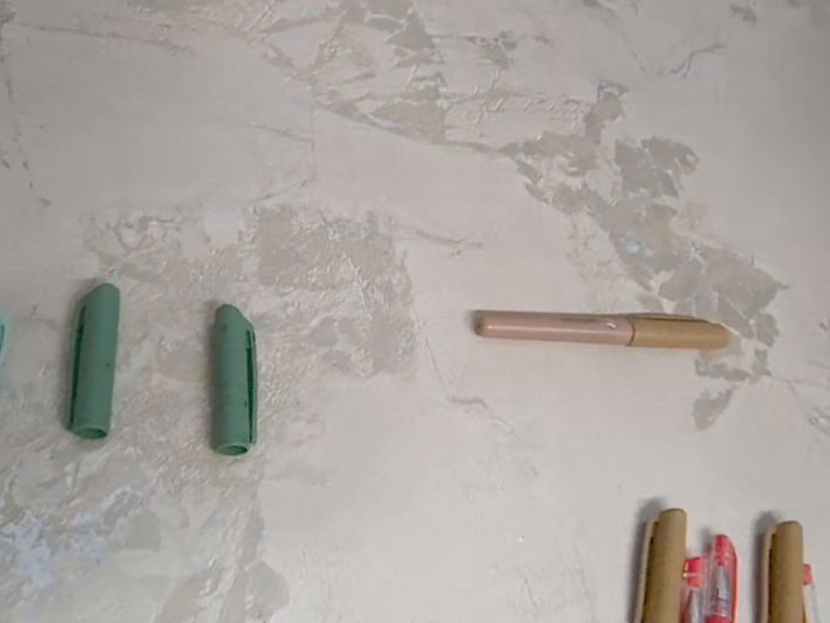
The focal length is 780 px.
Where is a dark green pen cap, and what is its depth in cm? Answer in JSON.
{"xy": [234, 335], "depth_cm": 31.8}
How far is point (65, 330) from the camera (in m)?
0.311
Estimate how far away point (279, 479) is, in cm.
31.2
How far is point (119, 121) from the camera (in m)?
0.357
